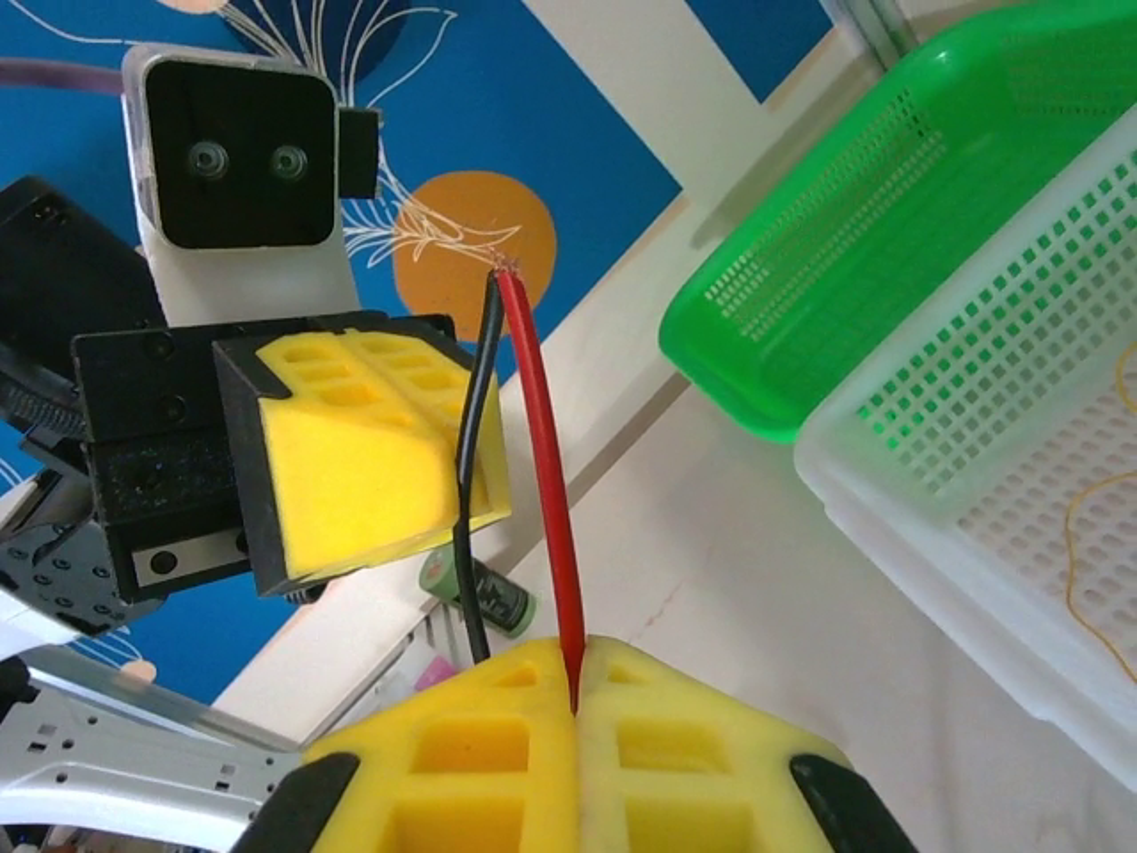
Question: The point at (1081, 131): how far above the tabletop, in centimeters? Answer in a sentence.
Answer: Relative to the tabletop, the height of the point at (1081, 131) is 2.0cm.

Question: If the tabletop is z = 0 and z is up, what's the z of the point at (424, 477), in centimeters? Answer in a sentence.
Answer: Relative to the tabletop, the height of the point at (424, 477) is 35.2cm.

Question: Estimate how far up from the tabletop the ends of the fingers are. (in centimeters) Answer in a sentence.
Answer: The tool tip's height over the tabletop is 33.3cm.

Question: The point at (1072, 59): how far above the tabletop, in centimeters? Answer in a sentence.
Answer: Relative to the tabletop, the height of the point at (1072, 59) is 7.2cm.

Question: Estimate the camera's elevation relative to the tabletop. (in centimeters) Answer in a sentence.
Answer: The lens's height over the tabletop is 39.7cm.

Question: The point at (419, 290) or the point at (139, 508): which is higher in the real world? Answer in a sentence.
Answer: The one that's higher is the point at (139, 508).

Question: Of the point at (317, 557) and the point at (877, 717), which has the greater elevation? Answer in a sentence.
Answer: The one that's higher is the point at (317, 557).

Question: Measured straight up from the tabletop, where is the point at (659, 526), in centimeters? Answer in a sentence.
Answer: Relative to the tabletop, the height of the point at (659, 526) is 0.0cm.

